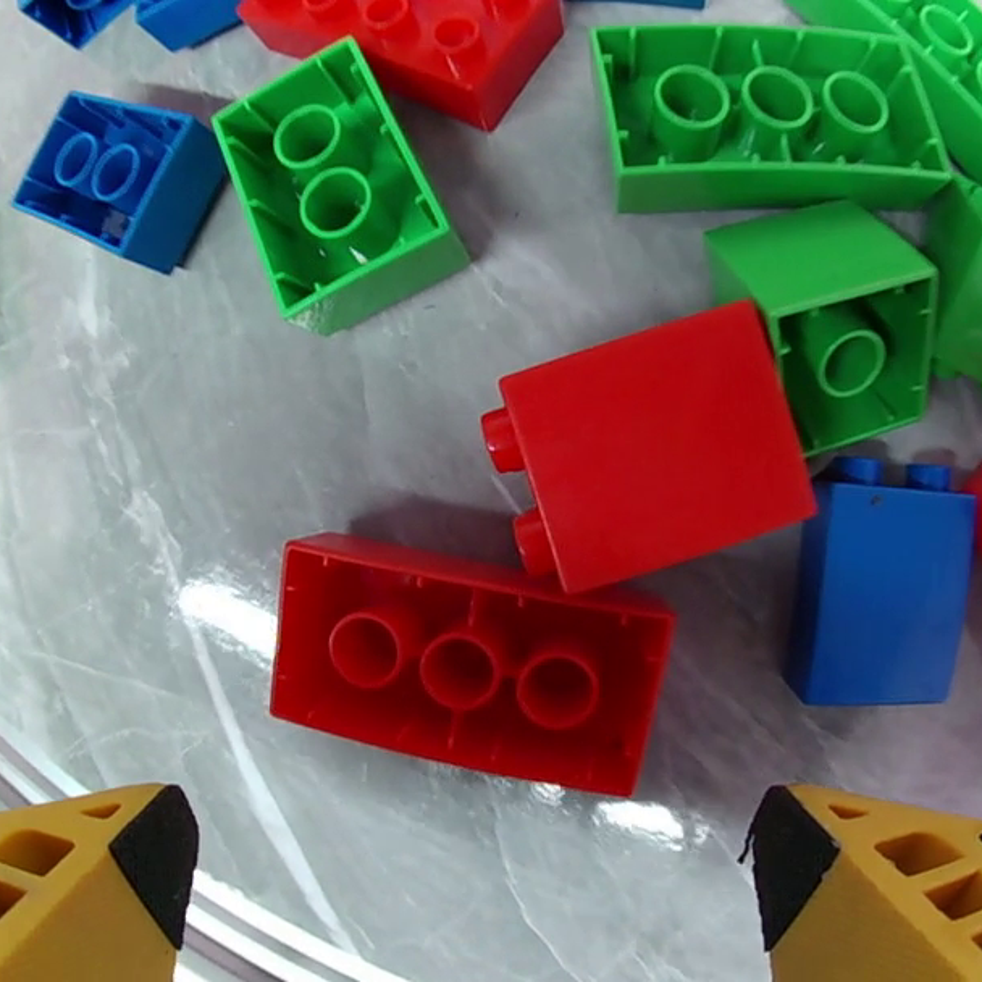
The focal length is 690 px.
Suppose the image were accidentally flipped horizontally. Would the long red brick at pixel (469, 663) then show up to the left or right of the square red brick at pixel (661, 444)?
right

To move the view from the square red brick at pixel (661, 444) over to the long red brick at pixel (469, 663), should the camera pan left or right?
left

